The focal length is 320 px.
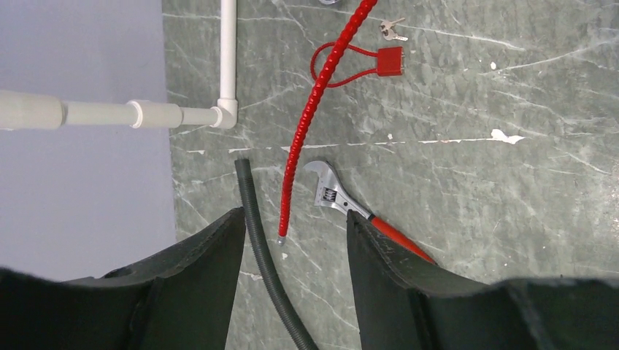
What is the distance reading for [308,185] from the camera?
0.493 metres

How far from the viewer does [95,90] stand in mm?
525

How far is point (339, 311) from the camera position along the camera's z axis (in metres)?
0.485

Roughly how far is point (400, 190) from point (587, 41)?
0.820 ft

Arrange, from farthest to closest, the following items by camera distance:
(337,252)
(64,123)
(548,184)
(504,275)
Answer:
1. (337,252)
2. (504,275)
3. (548,184)
4. (64,123)

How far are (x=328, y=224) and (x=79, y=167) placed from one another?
41.2 centimetres

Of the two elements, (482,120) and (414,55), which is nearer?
(482,120)

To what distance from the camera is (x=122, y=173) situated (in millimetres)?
567

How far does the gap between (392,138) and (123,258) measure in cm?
51.5

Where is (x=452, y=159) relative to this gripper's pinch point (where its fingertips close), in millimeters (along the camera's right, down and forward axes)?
(185, -39, 241)

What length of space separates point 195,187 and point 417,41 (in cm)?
46.1

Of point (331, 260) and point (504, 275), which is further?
point (331, 260)

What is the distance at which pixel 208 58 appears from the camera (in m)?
0.571

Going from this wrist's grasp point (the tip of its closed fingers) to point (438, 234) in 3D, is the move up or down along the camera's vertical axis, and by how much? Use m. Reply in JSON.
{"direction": "down", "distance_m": 0.057}

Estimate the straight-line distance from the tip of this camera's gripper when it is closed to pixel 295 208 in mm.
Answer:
360

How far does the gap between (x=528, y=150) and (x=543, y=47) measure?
0.112 meters

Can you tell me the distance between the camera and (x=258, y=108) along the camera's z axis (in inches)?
20.72

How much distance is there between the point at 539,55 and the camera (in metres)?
0.340

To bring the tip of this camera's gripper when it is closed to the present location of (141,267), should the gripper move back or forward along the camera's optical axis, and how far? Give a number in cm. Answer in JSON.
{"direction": "back", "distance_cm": 6.9}

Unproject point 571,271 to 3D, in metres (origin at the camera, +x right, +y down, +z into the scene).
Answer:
(0.289, 0.104, 0.343)

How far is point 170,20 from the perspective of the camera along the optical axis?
61.1 centimetres

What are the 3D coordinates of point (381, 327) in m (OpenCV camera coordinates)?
(0.018, 0.038, 0.080)

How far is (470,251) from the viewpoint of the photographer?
1.278 ft

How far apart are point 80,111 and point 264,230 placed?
1.029 feet

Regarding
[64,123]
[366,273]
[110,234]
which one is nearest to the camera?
[366,273]

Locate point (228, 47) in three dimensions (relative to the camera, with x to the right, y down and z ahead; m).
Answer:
(-0.133, -0.213, 0.517)

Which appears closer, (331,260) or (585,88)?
(585,88)
